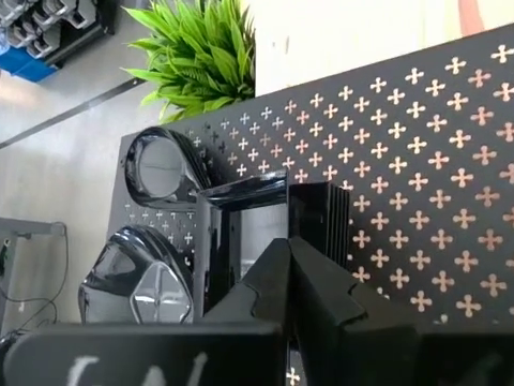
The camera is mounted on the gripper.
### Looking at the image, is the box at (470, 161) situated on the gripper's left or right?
Looks like right.

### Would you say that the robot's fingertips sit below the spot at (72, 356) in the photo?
No.

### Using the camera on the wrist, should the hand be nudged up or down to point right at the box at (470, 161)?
Up, as the camera sees it.

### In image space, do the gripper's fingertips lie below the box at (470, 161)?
Yes.

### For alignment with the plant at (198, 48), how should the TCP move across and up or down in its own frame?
You'd move 5.6 cm left and 7.1 cm up.

